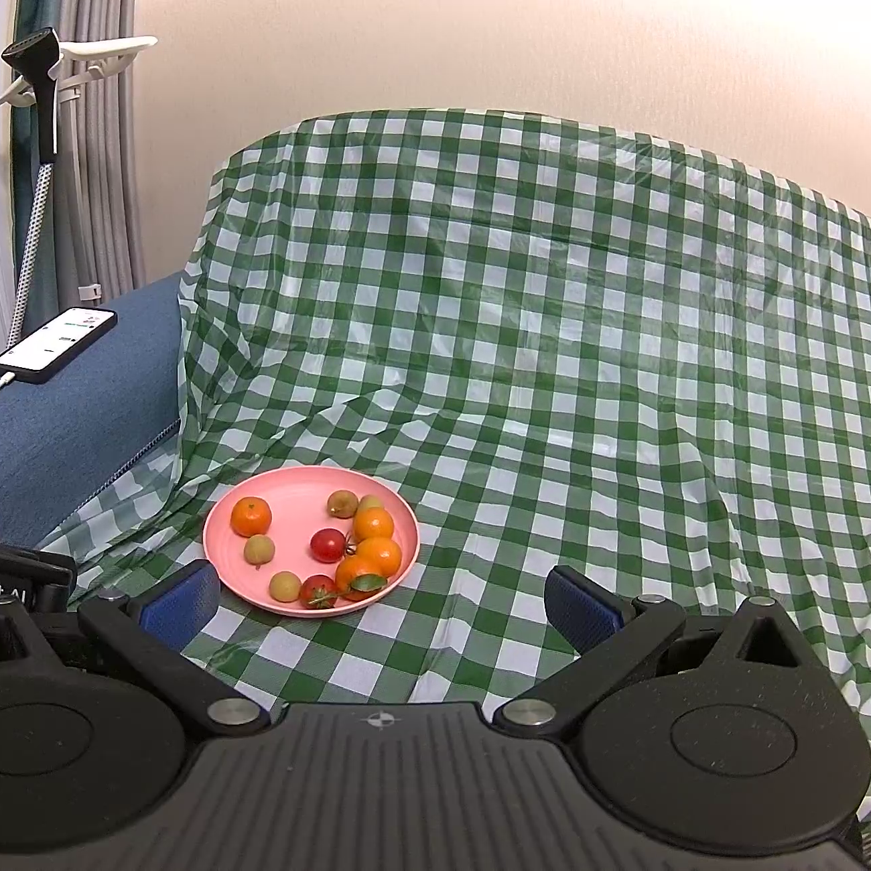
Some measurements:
Please tell me the depth of the rough tan round fruit at (285, 585) as seen from the camera. Reply in plain English. -> Roughly 395 mm from the viewpoint.
Is the pink plate at (296, 494) small enough across to fit a 100 mm opening? Return a boolean. -> False
Camera distance of the wrinkled checked cloth at (635, 361)? Reply in plain English. -> Depth: 645 mm.
